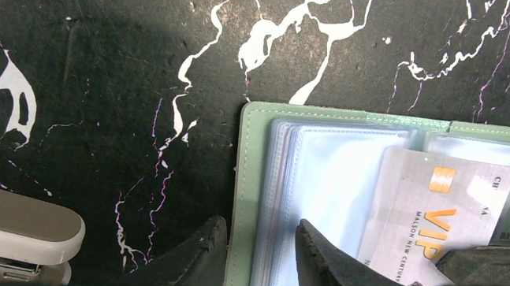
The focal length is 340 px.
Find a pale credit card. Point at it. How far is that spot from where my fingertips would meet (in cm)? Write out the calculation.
Where the fingertips would meet: pixel (258, 225), depth ≈ 14.9 cm
Pale credit card: pixel (441, 193), depth ≈ 15.1 cm
Forward = object depth - fingertip depth = 15.1 - 14.9 = 0.2 cm
Right of the fingertips ≈ 8.1 cm
Down from the fingertips ≈ -1.4 cm
Total distance = √(forward² + right² + down²) = √(0.2² + 8.1² + (-1.4)²) = 8.2 cm
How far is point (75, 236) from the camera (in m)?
0.121
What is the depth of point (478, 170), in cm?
14.6
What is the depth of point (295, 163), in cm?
14.2
